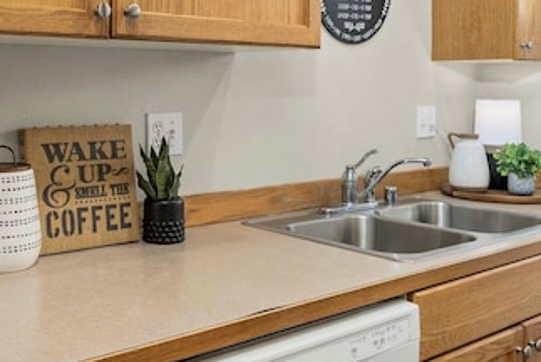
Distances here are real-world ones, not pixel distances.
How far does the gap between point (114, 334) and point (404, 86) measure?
5.84ft

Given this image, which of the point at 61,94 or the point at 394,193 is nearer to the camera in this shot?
the point at 61,94

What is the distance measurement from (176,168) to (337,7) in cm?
83

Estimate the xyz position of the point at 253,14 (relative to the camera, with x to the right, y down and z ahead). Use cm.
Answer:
(-4, -39, 155)

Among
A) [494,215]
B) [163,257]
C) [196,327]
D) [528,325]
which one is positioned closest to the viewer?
[196,327]

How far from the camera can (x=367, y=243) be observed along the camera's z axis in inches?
85.0

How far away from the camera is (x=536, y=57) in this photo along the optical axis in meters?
2.55

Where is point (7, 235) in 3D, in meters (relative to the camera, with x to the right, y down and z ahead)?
(-0.54, 0.11, 1.35)

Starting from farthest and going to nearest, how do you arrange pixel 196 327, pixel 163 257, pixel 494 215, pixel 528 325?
pixel 494 215 → pixel 528 325 → pixel 163 257 → pixel 196 327

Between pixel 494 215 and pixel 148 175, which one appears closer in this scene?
pixel 148 175

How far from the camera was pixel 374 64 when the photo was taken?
8.00ft

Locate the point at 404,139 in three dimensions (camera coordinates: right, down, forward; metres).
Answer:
(0.49, -0.16, 2.58)

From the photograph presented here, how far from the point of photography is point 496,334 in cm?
176

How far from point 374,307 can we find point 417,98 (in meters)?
1.35

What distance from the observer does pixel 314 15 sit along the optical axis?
5.52 feet

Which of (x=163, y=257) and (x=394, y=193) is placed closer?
(x=163, y=257)

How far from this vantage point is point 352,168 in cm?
225

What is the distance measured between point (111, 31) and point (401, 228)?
114 centimetres

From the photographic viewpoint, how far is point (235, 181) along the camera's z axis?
6.59 ft

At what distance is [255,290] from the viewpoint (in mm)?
1318

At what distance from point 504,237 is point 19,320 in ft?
4.13

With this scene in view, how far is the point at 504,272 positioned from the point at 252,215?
690 millimetres

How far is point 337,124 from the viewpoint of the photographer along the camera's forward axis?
2324 millimetres
